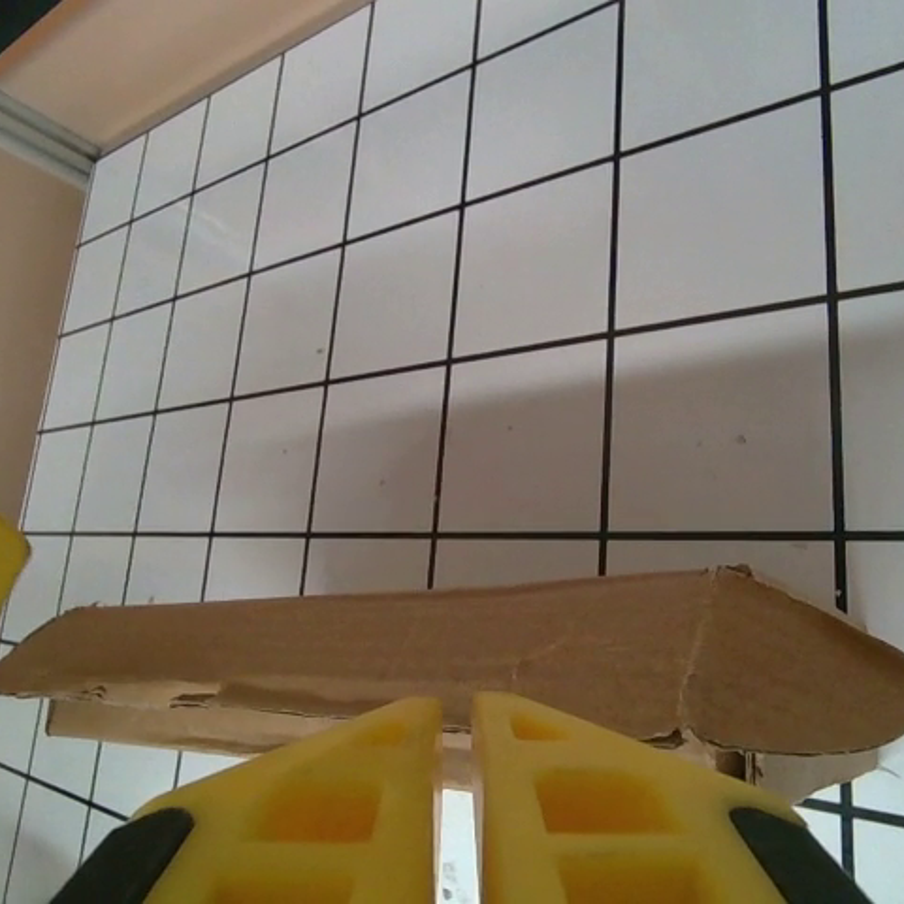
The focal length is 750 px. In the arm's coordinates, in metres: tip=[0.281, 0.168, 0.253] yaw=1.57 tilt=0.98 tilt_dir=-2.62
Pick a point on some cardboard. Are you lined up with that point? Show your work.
Cardboard: at (688, 660)
Where the gripper would land if lowered vertically: (628, 728)
Offset right in the image ≈ 0.010 m
Offset up in the image ≈ 0.012 m
Image right, in the arm's axes = (cos(yaw), sin(yaw)) = (cos(1.57), sin(1.57)) = (0.001, 1.000)
Image up, in the arm's axes = (-sin(yaw), cos(yaw)) = (-1.000, 0.001)
Move = offset right × image right + offset up × image up = 0.010 × (0.001, 1.000) + 0.012 × (-1.000, 0.001) = (-0.012, 0.010) m
New position = tip + move = (0.281, 0.168) + (-0.012, 0.010) = (0.269, 0.178) m
Distance to move = √((-0.012)² + 0.010²) = 0.016 m
Lined up (within 0.02 m)? 0.016 < 0.02, so yes
